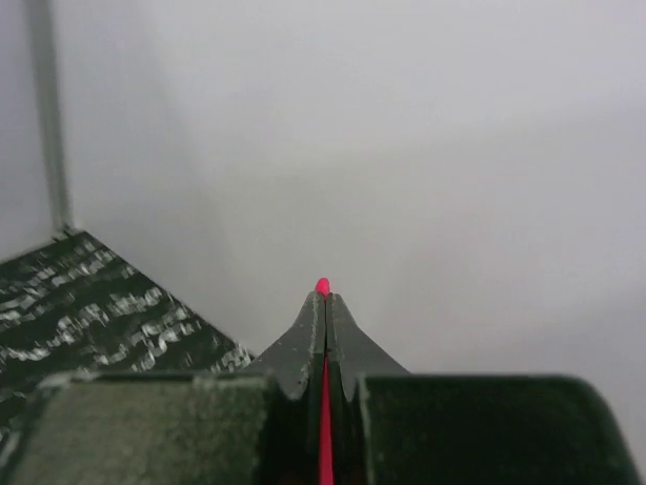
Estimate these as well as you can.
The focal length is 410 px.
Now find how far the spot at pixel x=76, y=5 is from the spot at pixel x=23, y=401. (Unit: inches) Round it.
approx. 26 in
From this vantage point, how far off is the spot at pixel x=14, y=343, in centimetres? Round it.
approx. 73 cm
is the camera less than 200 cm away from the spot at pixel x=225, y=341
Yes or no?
yes
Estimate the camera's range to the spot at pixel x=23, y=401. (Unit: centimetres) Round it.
approx. 66 cm
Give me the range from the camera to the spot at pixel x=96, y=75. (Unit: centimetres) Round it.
approx. 74 cm
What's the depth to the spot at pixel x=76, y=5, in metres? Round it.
approx. 0.69 m
